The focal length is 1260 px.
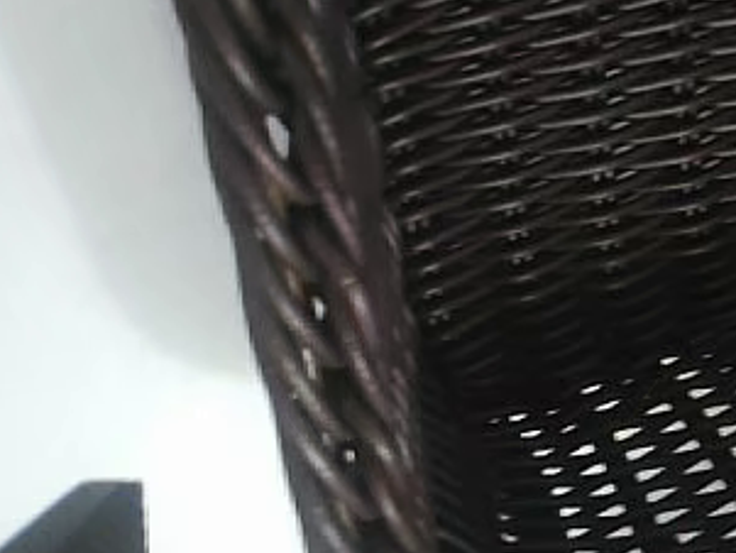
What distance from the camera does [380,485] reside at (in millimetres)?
160

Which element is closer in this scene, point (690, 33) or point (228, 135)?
point (228, 135)

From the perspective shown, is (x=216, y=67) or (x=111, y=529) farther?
(x=216, y=67)

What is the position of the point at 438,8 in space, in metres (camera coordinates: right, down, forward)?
(0.014, -0.052, 0.243)

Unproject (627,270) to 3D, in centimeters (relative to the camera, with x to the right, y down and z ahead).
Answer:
(5.7, -0.1, 27.4)

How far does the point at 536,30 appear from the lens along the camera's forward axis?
0.820 feet

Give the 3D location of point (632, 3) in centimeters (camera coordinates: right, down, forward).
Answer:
(5.4, -5.5, 25.2)

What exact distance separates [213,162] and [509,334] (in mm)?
143

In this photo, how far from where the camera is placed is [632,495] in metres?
0.256

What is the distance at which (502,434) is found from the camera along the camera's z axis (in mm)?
275

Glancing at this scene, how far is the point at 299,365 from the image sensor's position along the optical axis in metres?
0.151

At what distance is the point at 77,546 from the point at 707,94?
0.200m

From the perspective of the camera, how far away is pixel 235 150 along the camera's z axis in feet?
0.452

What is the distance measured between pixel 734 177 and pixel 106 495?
200 millimetres

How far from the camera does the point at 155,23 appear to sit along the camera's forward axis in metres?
0.236

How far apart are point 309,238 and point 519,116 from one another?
0.120 meters

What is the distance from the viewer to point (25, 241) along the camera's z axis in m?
0.245

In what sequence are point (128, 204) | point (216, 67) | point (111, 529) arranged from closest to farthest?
point (111, 529)
point (216, 67)
point (128, 204)

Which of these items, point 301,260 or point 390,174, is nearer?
point 301,260

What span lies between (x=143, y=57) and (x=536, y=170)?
82mm

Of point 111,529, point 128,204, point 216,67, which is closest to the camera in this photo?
point 111,529

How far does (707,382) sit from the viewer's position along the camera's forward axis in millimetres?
279

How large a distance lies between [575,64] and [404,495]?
12.0cm
